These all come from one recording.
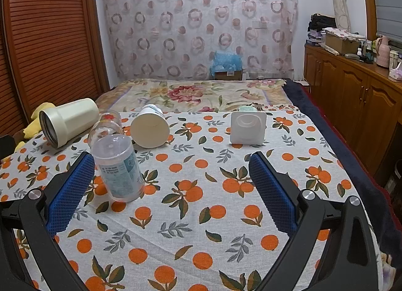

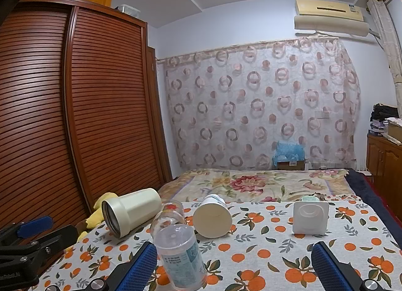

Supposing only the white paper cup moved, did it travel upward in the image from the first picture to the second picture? no
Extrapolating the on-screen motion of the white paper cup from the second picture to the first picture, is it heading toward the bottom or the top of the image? the top
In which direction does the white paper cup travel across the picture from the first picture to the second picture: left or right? right
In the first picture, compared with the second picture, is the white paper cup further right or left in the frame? left
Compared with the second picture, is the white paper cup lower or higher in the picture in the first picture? higher
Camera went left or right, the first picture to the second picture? left
